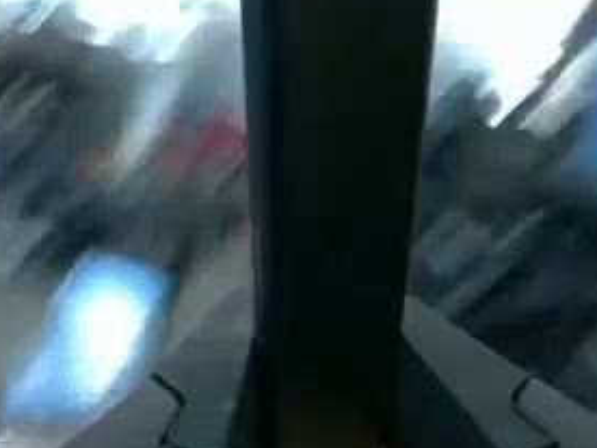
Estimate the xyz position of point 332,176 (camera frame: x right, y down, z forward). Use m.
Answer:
(0.003, -0.005, 0.071)

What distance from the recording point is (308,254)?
76 millimetres

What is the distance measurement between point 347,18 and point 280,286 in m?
0.03

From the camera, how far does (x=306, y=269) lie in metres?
0.08

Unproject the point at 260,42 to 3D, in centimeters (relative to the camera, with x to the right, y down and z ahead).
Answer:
(-0.4, -1.7, 6.4)

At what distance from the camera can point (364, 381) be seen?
0.09 meters

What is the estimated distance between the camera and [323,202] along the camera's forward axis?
0.07 metres

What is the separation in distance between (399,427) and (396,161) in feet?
0.12

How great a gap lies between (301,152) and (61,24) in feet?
13.73

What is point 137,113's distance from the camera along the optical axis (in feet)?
12.99

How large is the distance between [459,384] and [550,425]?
0.034 feet

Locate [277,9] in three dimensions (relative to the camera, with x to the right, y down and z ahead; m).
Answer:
(-0.002, -0.019, 0.062)

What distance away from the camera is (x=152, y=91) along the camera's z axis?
3.96 metres

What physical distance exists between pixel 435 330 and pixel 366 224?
0.94 inches

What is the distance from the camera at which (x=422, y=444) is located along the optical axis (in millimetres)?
80

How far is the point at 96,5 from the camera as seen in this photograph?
3883 millimetres

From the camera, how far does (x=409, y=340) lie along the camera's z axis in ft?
0.28
